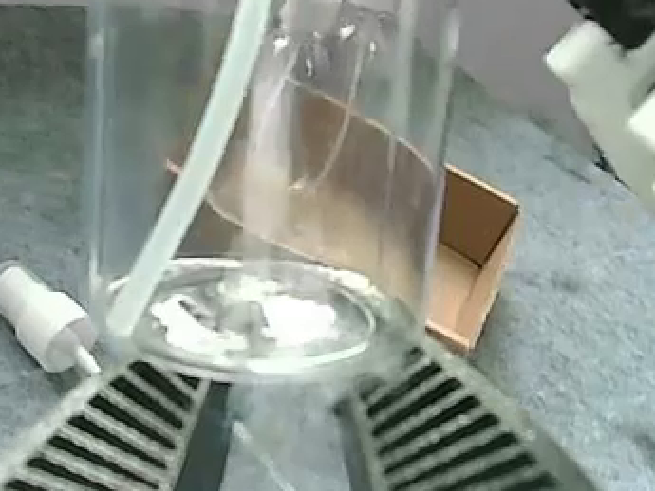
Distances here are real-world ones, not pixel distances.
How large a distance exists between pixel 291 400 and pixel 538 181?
0.53m

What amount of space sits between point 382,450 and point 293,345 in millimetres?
17

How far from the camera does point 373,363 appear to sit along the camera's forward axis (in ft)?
0.36

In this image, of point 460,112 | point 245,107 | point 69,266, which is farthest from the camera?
point 460,112

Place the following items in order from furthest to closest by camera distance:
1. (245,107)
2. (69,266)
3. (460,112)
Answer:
(460,112) → (69,266) → (245,107)

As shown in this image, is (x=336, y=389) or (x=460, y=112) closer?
(x=336, y=389)

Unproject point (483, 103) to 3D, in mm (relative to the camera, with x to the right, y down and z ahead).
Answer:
(130, -119, 714)

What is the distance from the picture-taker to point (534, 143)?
67.9 centimetres

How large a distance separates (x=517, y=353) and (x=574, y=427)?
0.148ft

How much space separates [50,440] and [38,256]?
0.26 meters

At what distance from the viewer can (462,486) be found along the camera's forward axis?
0.307ft

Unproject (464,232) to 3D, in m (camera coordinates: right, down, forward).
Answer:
(0.073, -0.007, 0.459)

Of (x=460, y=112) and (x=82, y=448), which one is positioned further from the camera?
(x=460, y=112)

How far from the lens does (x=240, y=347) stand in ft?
0.35

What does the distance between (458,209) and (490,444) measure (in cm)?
36.6

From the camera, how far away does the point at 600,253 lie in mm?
554

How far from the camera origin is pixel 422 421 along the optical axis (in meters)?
0.10

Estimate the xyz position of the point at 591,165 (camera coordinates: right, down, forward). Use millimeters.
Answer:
(212, -64, 691)

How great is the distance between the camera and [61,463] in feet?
0.30

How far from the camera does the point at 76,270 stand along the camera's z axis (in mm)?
339

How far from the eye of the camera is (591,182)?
65.6 cm

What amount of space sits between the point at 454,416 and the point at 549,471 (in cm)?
1.3

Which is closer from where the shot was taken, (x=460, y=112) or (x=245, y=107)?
(x=245, y=107)
